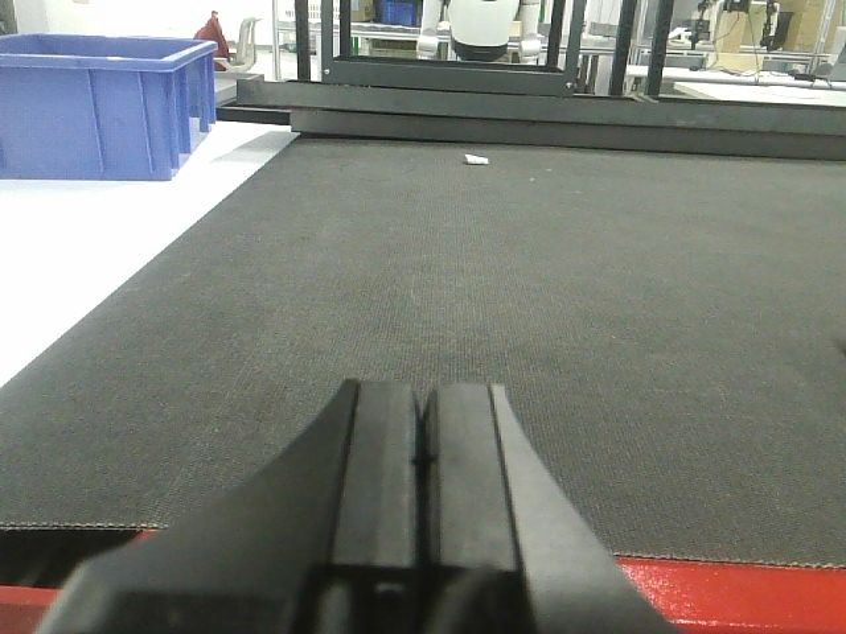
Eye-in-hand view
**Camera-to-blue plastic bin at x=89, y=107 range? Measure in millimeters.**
The blue plastic bin at x=89, y=107 has a depth from the camera of 881 mm.

